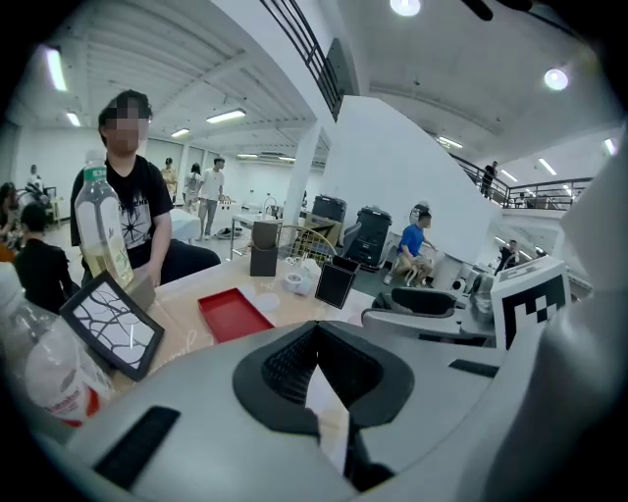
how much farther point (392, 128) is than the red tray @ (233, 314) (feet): 6.9
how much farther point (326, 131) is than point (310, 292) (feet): 6.9
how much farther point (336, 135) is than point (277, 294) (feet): 7.8
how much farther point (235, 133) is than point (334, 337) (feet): 9.7
